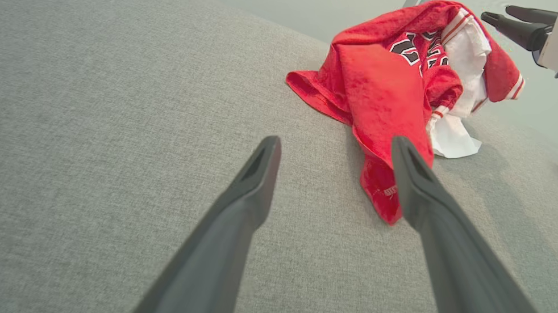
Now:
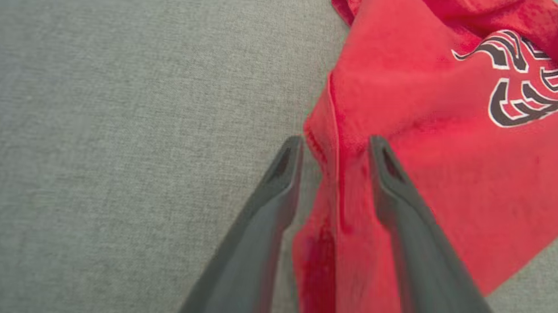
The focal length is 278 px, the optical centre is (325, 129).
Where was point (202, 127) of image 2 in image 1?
[189, 143]
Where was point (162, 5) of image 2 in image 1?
[171, 65]
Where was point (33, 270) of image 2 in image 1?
[59, 213]
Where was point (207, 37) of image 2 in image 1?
[200, 89]
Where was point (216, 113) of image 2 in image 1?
[200, 136]
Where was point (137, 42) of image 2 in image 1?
[152, 85]
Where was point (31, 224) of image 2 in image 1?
[64, 185]
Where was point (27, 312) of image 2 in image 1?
[50, 239]
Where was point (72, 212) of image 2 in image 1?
[94, 182]
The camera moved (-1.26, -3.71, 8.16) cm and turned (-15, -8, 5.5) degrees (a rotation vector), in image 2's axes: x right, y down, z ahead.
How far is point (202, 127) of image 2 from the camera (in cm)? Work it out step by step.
In image 1: (189, 143)
Lens distortion: small
Corrected for the turn = (189, 143) rotated by (15, 8, -5.5) degrees = (231, 81)
Disparity in y = 81 − 127 = -46 px
Pixels from centre = 81 − 129 = -48 px
Depth = (focal length × move down − pixels from centre × move ahead) / disparity = (278 × (-3.71) − (-48) × 8.16) / (-46) = (-1031.38 − (-391.68)) / (-46) = -639.7 / (-46) = 13.9 cm
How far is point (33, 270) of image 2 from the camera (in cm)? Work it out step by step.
In image 1: (59, 213)
Lens distortion: too large to triangulate
Estimated depth ≈ 10.2 cm
